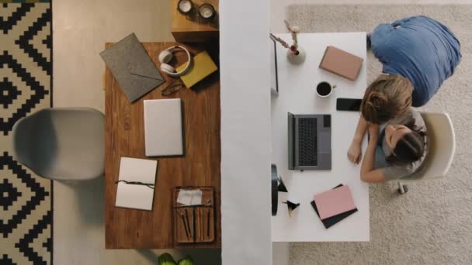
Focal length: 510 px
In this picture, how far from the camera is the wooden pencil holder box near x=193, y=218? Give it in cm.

297.8 centimeters or so.

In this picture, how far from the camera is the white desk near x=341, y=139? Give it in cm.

297.4 centimeters or so.

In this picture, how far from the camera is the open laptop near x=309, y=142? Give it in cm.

295.9 centimeters or so.

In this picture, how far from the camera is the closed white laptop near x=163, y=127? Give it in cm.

305.1 centimeters or so.

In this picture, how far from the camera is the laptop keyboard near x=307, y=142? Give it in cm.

295.8 centimeters or so.

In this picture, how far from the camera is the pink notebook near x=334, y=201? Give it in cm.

292.7 centimeters or so.

